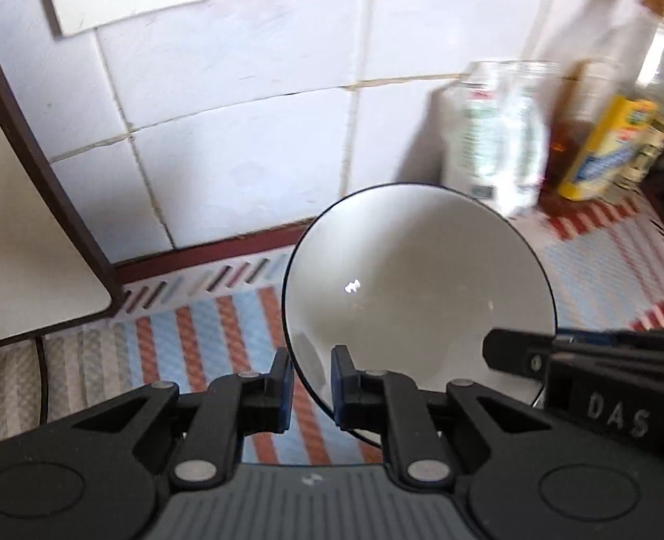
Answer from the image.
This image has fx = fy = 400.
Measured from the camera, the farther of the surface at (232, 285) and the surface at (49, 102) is the surface at (232, 285).
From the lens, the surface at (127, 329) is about 28.0cm away.
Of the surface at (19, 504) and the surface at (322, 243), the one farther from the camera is the surface at (322, 243).
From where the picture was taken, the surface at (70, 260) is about 22.1cm away.
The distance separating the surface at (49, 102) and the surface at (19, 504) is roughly 21.4cm.
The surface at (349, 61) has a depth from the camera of 22.6cm.
